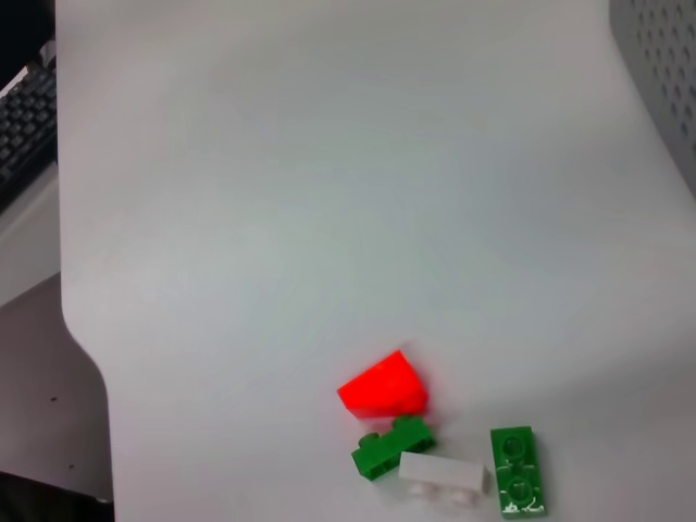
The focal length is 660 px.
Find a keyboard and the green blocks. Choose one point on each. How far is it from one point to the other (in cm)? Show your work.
Keyboard: pixel (21, 120), depth ≈ 72.9 cm
Green blocks: pixel (514, 484), depth ≈ 24.0 cm
Gap in the image plane ≈ 48.5 cm
Depth gap = 72.9 - 24.0 = 48.9 cm
Straight-line distance = √(gap in the image plane² + depth gap²) = √(48.5² + 48.9²) = 68.9 cm
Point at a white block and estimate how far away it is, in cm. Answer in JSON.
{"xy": [442, 475], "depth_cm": 24.5}
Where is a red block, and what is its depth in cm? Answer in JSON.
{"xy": [382, 386], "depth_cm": 26.7}
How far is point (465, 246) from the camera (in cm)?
29.7
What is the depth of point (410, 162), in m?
0.327
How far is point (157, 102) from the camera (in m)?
0.404
